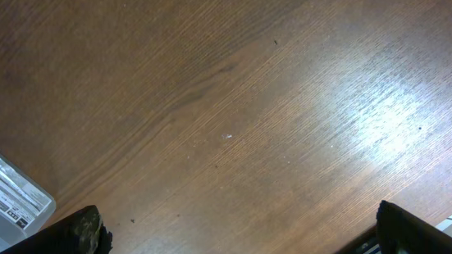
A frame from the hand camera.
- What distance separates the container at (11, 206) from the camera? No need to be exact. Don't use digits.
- Twenty-eight centimetres
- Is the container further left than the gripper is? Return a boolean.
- True
